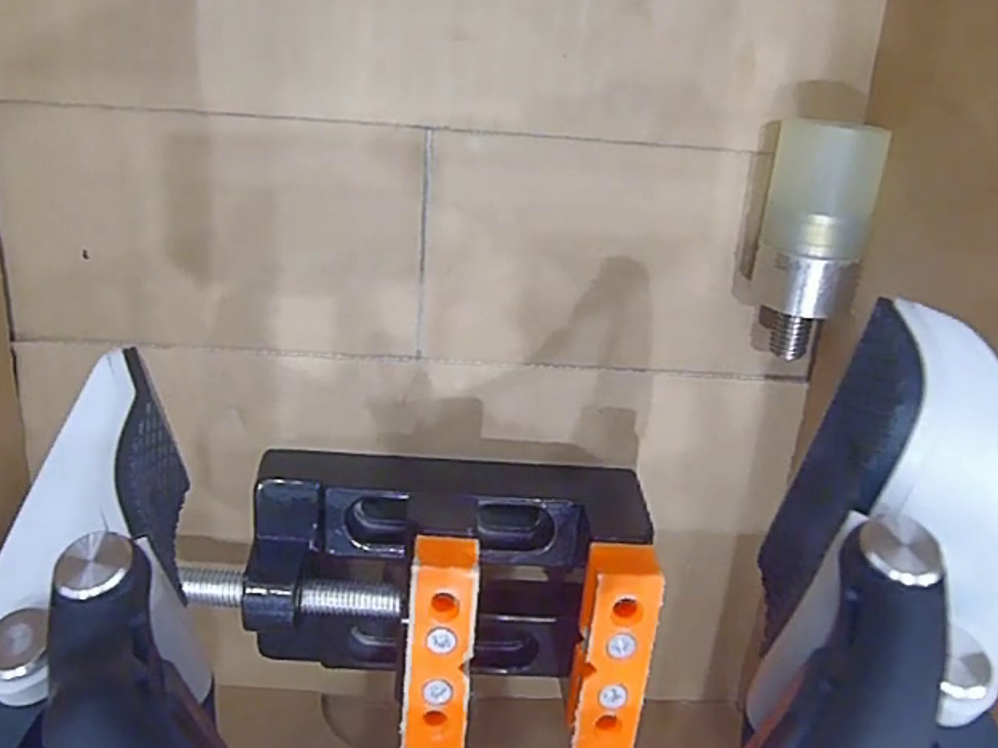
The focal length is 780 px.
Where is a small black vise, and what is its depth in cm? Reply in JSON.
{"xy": [455, 595], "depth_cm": 17.9}
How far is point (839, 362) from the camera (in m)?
0.207
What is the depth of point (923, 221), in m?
0.170
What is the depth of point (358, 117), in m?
0.194
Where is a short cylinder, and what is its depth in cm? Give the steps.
Position in the image: (818, 218)
Edge pixels: (774, 351), (829, 118)
Apparent span = √((829 − 774)² + (351 − 118)²) = 239 px
Real span ≈ 6.1 cm
Distance = focal length × real span ÷ apparent span = 780 × 6.1 ÷ 239 = 19.9 cm
